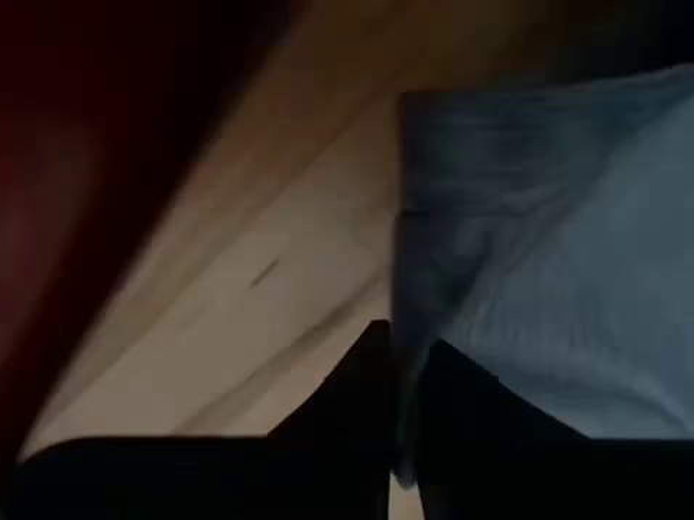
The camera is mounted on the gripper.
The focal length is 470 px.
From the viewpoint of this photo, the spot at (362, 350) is 87 millimetres away.
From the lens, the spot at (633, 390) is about 188 millimetres away.
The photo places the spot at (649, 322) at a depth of 182 millimetres.
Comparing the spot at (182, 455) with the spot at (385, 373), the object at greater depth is the spot at (385, 373).
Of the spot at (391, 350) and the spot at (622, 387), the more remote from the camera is the spot at (622, 387).
